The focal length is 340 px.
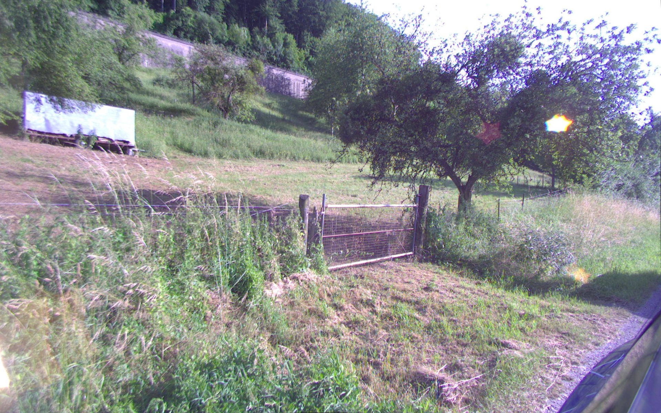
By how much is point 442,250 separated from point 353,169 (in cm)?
2072

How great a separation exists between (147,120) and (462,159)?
79.4ft

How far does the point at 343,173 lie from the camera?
26.2m

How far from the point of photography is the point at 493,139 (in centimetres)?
950

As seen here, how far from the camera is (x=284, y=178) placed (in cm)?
2032

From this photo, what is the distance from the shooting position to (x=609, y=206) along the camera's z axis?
17701mm

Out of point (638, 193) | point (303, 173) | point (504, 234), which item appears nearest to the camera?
point (504, 234)

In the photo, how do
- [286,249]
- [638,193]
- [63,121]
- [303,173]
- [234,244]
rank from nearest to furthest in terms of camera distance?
[234,244], [286,249], [63,121], [303,173], [638,193]

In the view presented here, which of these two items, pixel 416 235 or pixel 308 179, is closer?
pixel 416 235

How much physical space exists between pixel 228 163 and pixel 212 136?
530 centimetres

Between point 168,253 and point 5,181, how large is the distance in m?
9.08

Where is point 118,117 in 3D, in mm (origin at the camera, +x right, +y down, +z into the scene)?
(-11694, -4642, 19269)

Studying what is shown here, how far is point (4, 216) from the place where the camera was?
6970 millimetres

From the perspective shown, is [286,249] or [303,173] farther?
[303,173]

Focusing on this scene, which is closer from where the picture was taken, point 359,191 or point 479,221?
point 479,221

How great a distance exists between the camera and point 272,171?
73.9ft

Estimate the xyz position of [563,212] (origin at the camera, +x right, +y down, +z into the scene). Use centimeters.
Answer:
(1069, 41, 1540)

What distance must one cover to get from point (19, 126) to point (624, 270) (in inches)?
929

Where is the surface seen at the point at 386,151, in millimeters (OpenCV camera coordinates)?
(1886, -1539, 10679)

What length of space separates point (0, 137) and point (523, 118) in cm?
2139

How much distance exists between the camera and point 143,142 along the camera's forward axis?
20927mm

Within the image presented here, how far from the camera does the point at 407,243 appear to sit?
8042mm

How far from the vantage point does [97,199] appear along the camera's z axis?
9628 millimetres
